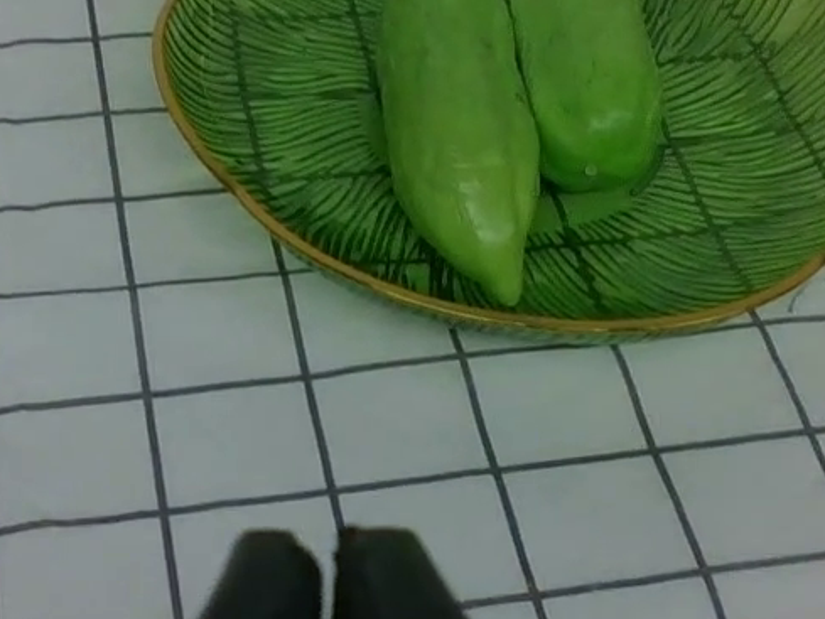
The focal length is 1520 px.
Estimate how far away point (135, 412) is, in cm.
43.9
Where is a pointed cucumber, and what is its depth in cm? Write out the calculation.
Pixel: (461, 135)
Endpoints: (387, 149), (534, 123)
Size in pixels = √((534 - 387)² + (149 - 123)²) = 149 px
Real size ≈ 4.5 cm
Depth = focal length · real size / size in pixels = 1520 · 4.5 / 149 = 45.9 cm
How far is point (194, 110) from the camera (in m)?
0.490
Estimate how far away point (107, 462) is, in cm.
42.8
